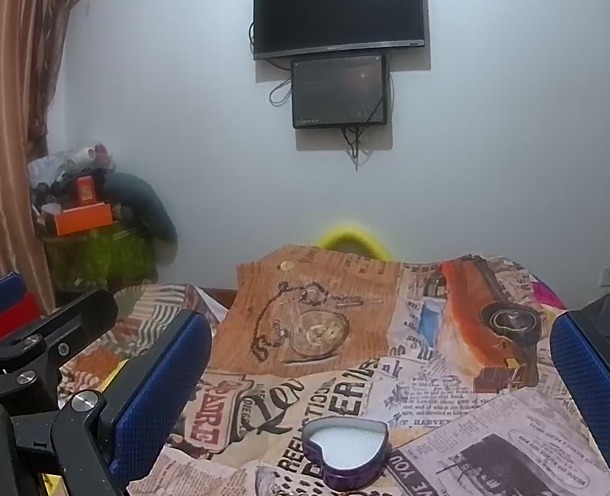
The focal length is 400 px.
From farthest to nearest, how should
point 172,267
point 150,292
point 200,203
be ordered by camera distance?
point 172,267
point 200,203
point 150,292

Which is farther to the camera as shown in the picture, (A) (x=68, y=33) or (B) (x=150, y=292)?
(A) (x=68, y=33)

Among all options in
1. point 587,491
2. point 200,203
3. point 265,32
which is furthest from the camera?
point 200,203

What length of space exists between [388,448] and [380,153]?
133.8cm

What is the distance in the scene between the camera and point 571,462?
1.061ft

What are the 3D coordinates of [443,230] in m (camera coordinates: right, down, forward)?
(0.577, -0.067, 1.616)

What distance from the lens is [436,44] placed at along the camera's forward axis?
1401 mm

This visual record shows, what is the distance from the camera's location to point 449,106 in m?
1.46

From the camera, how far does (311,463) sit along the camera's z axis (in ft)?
1.39

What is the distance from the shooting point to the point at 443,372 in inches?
25.07

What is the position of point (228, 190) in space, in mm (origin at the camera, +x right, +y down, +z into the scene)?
(-359, -259, 1835)

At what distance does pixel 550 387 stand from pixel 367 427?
39.2 cm

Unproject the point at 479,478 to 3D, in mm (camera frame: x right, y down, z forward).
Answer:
(172, 253, 352)

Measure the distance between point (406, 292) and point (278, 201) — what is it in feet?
3.06

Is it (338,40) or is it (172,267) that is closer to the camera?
(338,40)

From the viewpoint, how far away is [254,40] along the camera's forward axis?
153.9cm

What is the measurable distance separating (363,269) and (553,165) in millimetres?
997

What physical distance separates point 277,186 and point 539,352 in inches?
51.45

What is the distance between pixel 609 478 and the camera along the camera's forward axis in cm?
27.6

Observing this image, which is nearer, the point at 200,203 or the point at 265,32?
the point at 265,32

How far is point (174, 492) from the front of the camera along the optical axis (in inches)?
14.82

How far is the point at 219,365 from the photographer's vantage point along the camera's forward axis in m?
0.80

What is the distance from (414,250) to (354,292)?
2.776 ft
